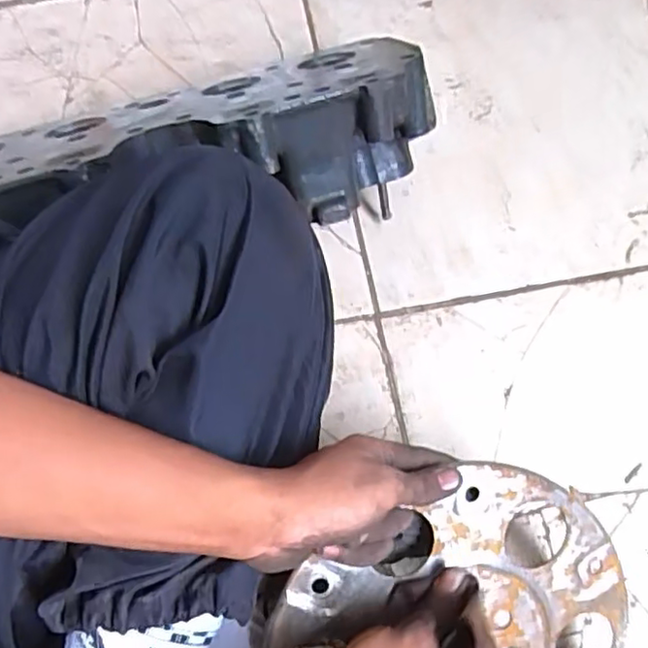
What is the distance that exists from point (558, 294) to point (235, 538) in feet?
1.305

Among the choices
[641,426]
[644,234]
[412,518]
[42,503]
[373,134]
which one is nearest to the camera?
[42,503]

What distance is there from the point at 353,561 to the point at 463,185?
0.393m

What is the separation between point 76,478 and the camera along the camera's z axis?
1.041ft

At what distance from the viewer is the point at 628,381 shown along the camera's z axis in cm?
57.5

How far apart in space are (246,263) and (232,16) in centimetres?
46.0

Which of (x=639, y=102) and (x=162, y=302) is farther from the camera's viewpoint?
(x=639, y=102)

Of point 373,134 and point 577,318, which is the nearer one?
point 373,134

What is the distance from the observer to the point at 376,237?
61.1 cm

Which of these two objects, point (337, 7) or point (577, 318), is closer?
point (577, 318)

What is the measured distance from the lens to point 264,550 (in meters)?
0.353

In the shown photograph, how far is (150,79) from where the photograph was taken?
0.690 metres

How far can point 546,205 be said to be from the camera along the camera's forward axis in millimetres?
634

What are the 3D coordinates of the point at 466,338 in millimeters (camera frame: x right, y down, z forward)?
(129, 15, 591)

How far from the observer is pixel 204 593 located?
0.369 m

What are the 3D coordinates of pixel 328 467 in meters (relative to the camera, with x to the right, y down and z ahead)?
(0.003, 0.083, 0.366)

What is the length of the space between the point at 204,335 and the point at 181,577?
0.144 m

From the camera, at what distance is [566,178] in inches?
25.31

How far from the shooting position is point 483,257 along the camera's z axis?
617 millimetres

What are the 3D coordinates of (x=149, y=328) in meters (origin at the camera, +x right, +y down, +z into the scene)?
(-0.093, 0.004, 0.352)

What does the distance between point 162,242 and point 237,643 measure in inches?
10.34

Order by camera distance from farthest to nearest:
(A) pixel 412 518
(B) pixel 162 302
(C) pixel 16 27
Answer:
(C) pixel 16 27, (A) pixel 412 518, (B) pixel 162 302

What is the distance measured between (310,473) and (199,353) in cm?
9.1
